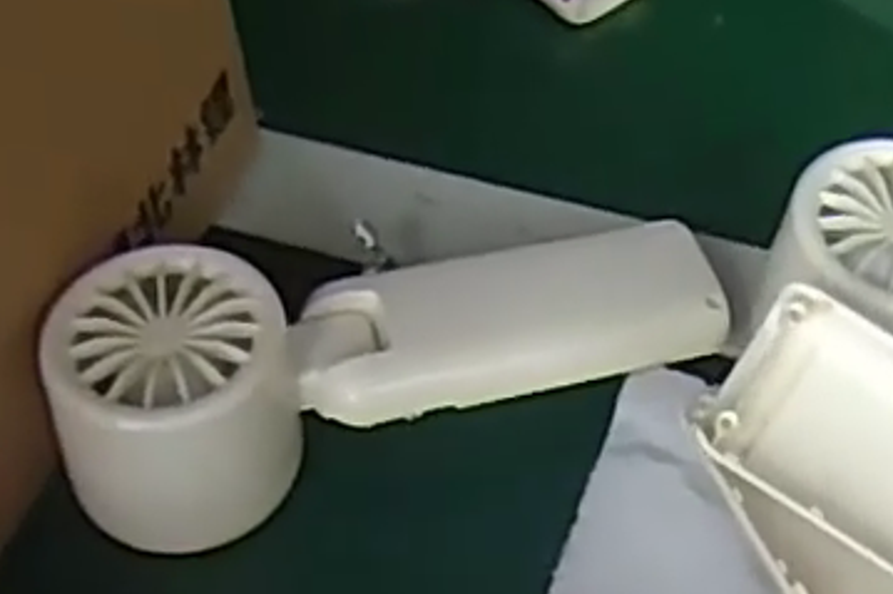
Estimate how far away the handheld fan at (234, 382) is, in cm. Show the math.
Endpoints: (64, 468), (687, 226)
Physical size ≈ 16.7 cm
Size in pixels = √((687 - 64)² + (468 - 226)²) = 668 px
Focal length ≈ 1440 px
Distance from the camera = focal length · physical size / size in pixels = 1440 · 16.7 / 668 = 36.0 cm
